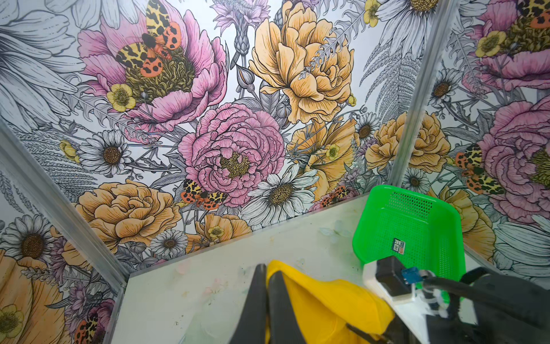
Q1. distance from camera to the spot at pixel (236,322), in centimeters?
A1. 54.7 cm

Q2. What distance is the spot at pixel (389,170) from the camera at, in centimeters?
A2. 90.0 cm

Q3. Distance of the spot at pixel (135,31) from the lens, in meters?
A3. 0.425 m

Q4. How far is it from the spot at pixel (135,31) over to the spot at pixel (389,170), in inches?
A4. 40.4 in

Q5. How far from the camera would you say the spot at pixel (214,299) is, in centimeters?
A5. 60.1 cm

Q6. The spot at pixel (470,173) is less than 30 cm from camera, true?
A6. Nope

